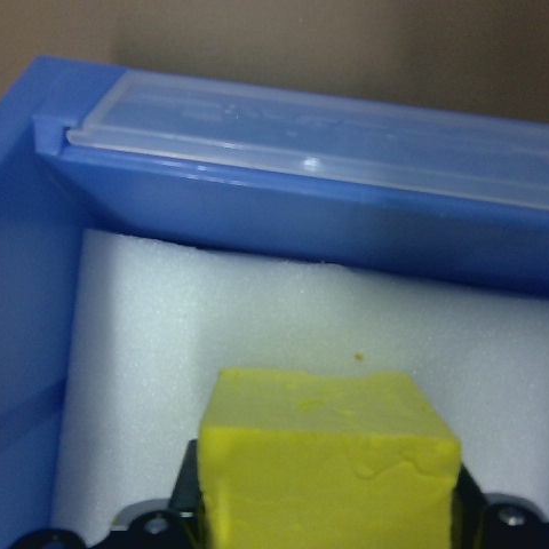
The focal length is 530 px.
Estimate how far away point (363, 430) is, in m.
0.123
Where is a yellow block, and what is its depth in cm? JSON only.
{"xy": [328, 458], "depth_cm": 12.1}
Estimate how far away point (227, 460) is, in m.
0.121
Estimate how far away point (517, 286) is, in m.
0.176
